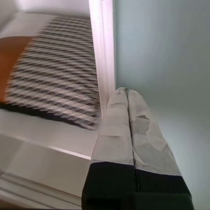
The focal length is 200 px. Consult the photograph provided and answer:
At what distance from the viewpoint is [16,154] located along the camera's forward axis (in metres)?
0.95

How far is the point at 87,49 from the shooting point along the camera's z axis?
1.798 ft

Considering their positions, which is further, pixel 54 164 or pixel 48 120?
pixel 54 164

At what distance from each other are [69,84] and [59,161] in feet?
1.87

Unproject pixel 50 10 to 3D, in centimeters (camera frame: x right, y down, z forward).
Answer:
(-19.5, -34.2, 73.7)

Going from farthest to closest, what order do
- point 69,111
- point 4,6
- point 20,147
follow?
point 20,147 → point 4,6 → point 69,111

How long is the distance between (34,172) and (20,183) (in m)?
0.07

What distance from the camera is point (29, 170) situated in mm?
914

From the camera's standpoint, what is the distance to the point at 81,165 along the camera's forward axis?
91.9cm

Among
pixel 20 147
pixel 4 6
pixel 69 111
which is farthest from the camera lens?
pixel 20 147

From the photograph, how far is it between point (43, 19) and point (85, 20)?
13.6 centimetres

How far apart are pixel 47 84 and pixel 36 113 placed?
7.7 centimetres

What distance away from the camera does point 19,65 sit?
50.4 cm

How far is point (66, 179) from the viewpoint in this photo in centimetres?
88.3

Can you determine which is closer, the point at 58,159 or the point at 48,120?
the point at 48,120

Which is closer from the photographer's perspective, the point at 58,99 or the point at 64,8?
the point at 58,99

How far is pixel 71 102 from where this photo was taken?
457mm

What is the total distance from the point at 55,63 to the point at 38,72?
4.7 cm

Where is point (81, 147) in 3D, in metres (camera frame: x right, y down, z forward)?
(-0.056, 0.104, 0.492)

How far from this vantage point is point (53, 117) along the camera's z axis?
1.571 ft

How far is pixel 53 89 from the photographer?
469 mm

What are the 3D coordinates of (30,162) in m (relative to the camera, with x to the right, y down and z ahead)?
(-0.343, 0.266, 0.935)

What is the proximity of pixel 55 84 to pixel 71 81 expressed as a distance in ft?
0.12
